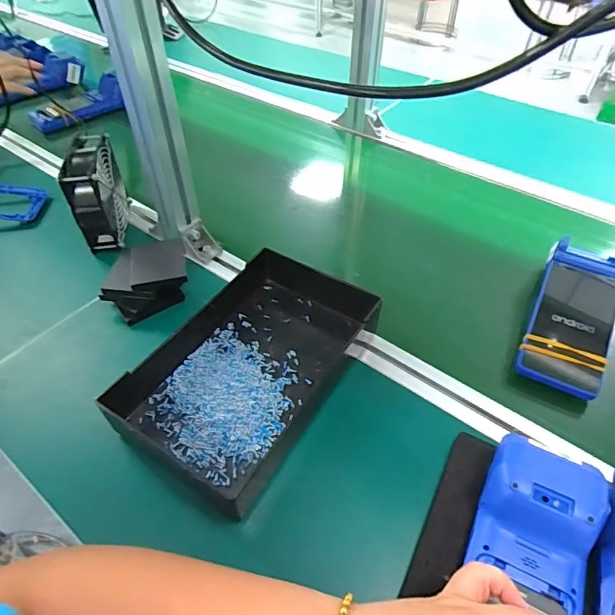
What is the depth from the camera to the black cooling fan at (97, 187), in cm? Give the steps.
Edges: (75, 136), (113, 250)
Real size across the view ~ 16.4 cm
Size in pixels = sqrt((113 - 75)**2 + (250 - 136)**2) = 120 px
Focal length ~ 450 px
Distance = focal length * real size / size in pixels = 450 * 16.4 / 120 = 61.5 cm
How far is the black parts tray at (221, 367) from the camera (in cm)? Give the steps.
Edges: (326, 273), (175, 474)
Real size across the view ~ 26.4 cm
Size in pixels = sqrt((326 - 175)**2 + (474 - 273)**2) = 251 px
Distance = focal length * real size / size in pixels = 450 * 26.4 / 251 = 47.3 cm
